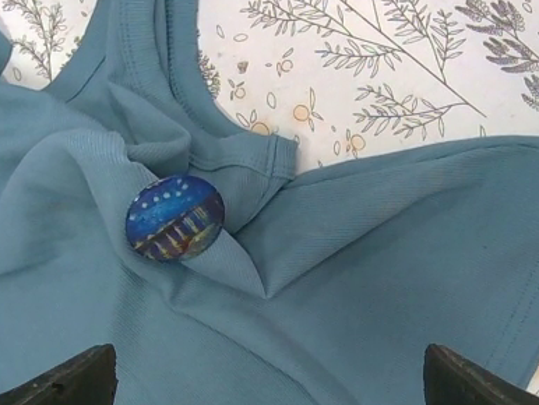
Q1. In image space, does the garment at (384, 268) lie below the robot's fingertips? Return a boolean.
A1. False.

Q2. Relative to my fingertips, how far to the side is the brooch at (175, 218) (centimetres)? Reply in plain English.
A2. Compared with the fingertips, the brooch at (175, 218) sits off to the side by 4 centimetres left.

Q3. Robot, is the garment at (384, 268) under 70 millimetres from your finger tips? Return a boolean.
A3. False

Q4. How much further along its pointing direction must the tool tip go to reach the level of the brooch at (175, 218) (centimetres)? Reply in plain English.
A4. The approach-axis offset between the TCP and the brooch at (175, 218) is 9 centimetres.

